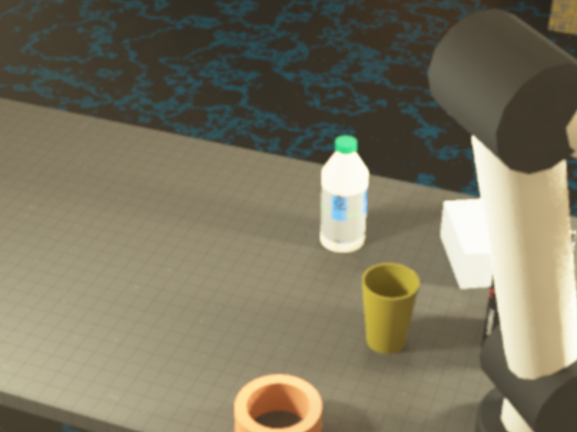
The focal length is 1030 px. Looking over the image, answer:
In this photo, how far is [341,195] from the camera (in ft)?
4.888

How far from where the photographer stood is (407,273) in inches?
53.22

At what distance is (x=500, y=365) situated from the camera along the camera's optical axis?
3.843 ft

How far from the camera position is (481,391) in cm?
131.1

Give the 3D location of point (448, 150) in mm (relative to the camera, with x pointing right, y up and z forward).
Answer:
(457, 186, 2940)

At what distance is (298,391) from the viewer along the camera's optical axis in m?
1.254

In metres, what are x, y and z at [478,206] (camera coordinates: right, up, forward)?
(0.284, 0.014, 1.534)

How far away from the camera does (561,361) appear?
3.638 feet

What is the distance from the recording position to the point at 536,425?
112.6 cm

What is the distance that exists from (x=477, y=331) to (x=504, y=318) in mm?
315

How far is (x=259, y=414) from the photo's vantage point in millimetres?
1278

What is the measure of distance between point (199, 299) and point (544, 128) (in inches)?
27.65

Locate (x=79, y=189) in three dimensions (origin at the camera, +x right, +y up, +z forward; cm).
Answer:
(-33.7, 4.3, 168.5)

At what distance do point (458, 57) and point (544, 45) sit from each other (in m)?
0.075

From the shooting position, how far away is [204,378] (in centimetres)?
133.2

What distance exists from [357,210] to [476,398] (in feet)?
1.139
